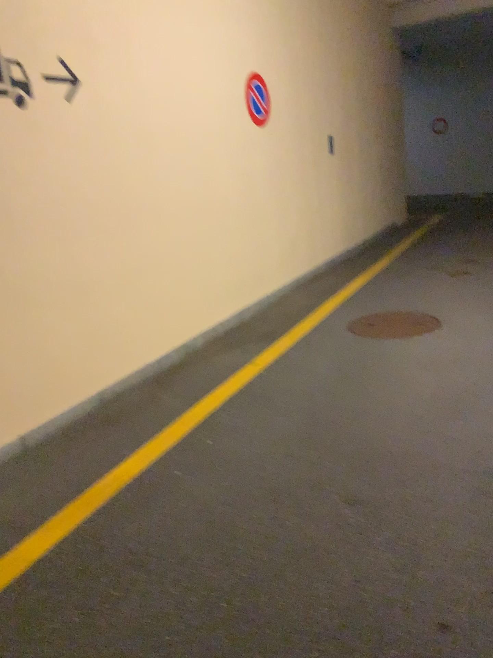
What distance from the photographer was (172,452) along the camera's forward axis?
117 inches

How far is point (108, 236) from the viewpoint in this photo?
3730 mm

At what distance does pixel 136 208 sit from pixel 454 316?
282cm

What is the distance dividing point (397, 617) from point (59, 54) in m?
3.41

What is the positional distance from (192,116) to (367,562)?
3.74m

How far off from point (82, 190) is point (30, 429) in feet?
5.01

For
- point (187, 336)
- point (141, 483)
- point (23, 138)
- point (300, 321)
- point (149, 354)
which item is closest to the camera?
point (141, 483)

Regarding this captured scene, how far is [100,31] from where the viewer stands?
358 centimetres

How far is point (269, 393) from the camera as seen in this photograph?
3.59 metres

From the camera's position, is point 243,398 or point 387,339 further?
point 387,339

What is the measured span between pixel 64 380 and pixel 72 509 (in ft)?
3.56

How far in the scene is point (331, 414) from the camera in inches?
125

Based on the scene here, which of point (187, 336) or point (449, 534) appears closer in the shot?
point (449, 534)

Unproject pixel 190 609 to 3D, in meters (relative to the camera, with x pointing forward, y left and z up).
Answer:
(1.86, 0.19, -0.98)

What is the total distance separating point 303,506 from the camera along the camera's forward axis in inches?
92.7

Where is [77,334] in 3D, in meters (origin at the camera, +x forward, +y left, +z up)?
(3.52, 1.09, -0.08)

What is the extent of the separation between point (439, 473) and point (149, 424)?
1714 mm

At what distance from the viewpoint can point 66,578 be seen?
2096mm

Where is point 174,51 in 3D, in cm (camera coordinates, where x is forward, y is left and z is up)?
(428, 56, 212)

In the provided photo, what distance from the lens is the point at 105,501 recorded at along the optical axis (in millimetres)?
2559

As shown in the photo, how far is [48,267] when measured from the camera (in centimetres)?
329

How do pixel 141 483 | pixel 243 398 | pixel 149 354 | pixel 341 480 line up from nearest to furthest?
pixel 341 480, pixel 141 483, pixel 243 398, pixel 149 354

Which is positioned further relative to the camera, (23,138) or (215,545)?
(23,138)
